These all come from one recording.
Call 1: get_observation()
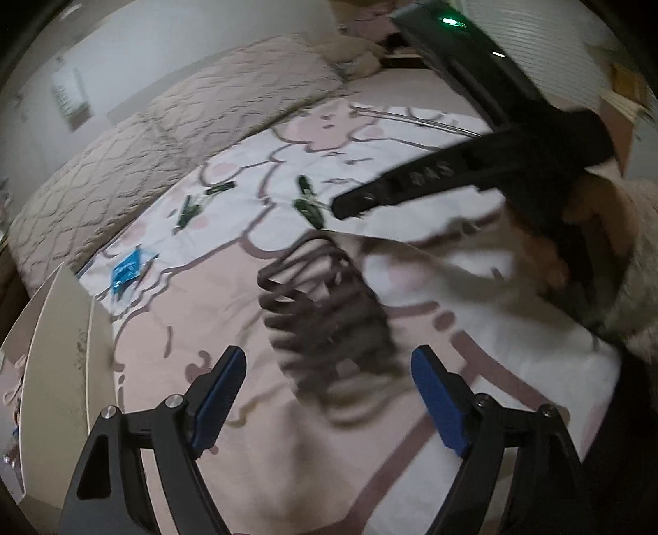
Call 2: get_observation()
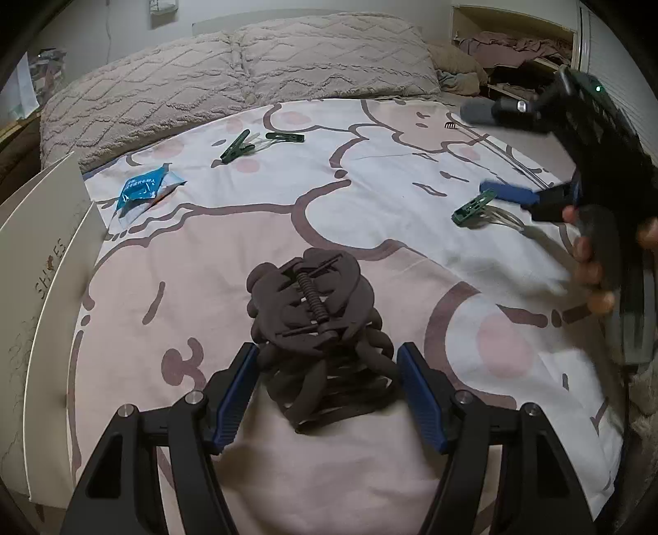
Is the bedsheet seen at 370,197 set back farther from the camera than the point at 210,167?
No

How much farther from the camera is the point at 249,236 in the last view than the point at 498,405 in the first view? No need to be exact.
122 mm

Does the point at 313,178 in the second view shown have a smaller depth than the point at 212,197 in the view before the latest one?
Yes

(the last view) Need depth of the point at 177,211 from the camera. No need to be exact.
Approx. 217 mm

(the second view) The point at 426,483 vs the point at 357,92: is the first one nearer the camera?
Yes

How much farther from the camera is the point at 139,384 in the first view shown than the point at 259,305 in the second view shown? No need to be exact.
77 mm

